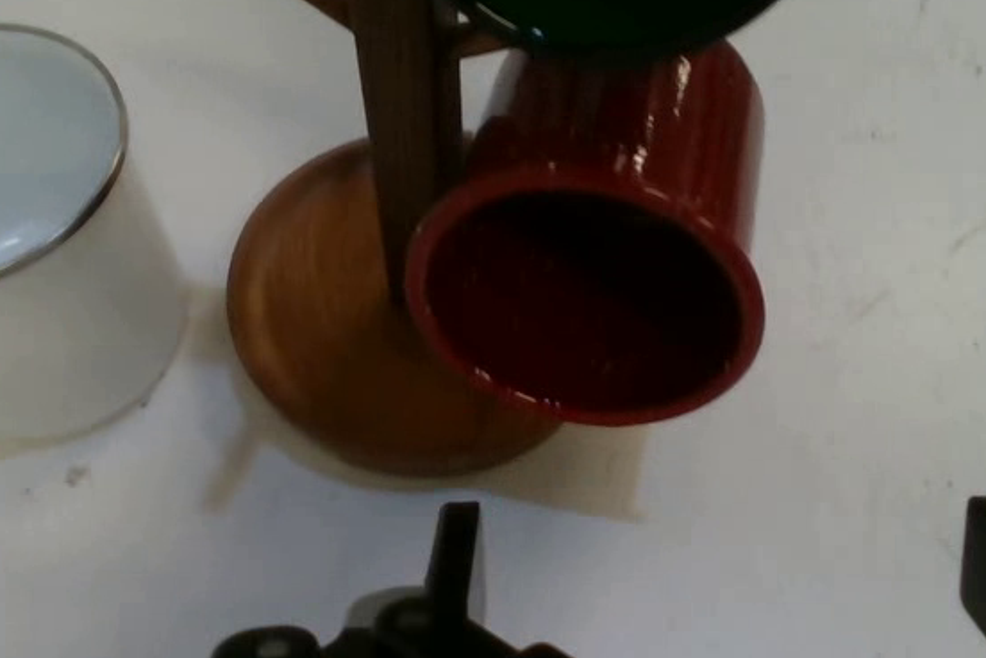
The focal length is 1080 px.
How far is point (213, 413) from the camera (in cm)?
39.4
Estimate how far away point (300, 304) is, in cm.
40.2
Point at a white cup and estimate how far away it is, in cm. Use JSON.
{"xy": [38, 240], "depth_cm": 31.8}
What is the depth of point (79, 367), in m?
0.36
